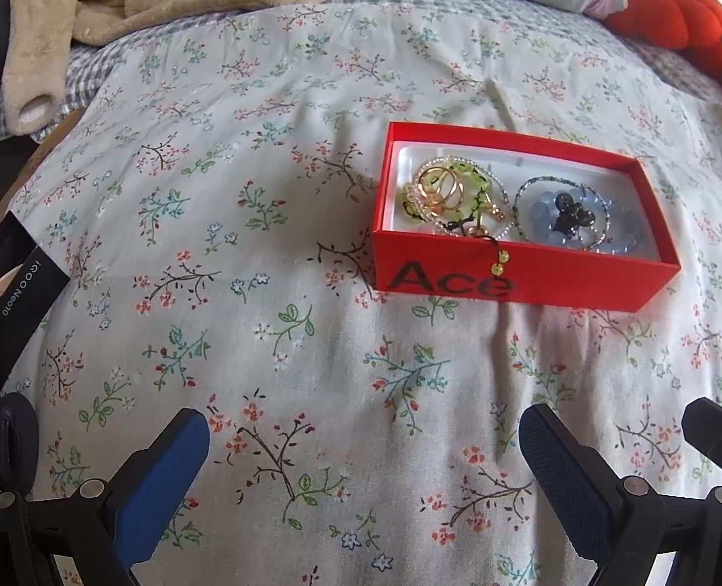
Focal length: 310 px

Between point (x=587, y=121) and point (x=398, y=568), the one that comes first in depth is point (x=398, y=568).
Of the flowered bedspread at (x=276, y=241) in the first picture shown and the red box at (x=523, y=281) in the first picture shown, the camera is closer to the red box.
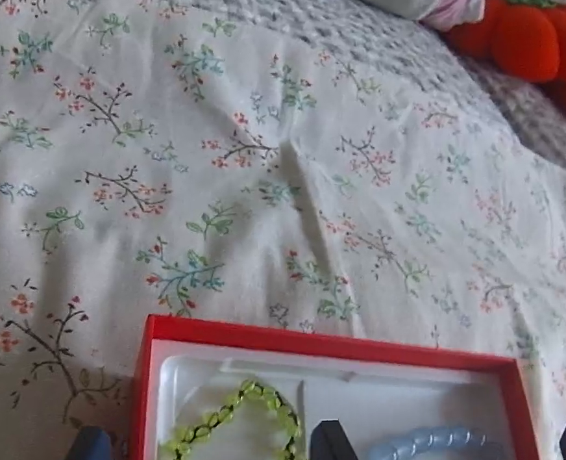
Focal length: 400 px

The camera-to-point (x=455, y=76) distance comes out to 56.7 centimeters.
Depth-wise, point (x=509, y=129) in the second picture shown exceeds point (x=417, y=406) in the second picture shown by 33.8 centimeters.
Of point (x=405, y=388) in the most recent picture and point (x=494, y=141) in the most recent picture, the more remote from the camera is point (x=494, y=141) in the most recent picture.
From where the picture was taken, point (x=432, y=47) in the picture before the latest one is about 35.5 centimeters away.
